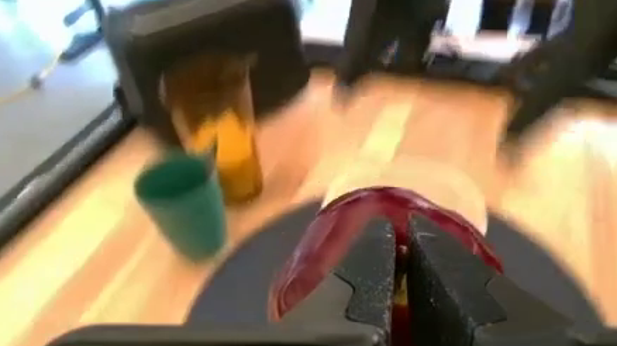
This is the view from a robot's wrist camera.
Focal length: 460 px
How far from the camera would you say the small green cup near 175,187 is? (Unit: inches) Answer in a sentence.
Along the camera's viewing axis, the small green cup near 175,187 is 18.4 inches out.

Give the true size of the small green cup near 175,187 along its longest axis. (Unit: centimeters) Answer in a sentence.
The span of the small green cup near 175,187 along its longest direction is 11.5 centimeters.

